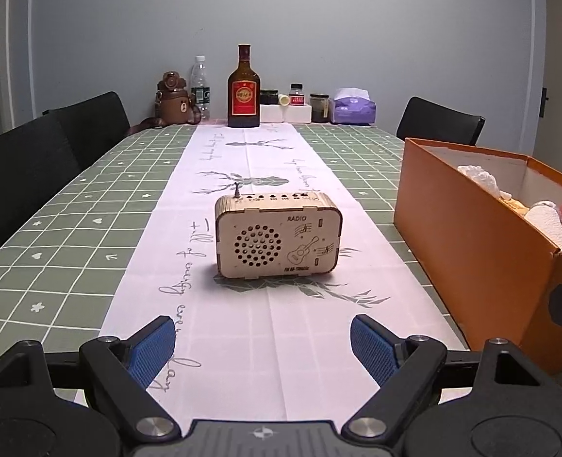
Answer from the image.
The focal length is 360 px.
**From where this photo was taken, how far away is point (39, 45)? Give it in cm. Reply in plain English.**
97.5 centimetres, roughly.

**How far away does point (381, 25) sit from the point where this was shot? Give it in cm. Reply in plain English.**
Around 112.4 centimetres.

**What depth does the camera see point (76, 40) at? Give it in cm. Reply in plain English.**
Looks like 99.7 centimetres.

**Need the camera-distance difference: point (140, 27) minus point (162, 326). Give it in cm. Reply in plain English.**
89.7 centimetres farther.

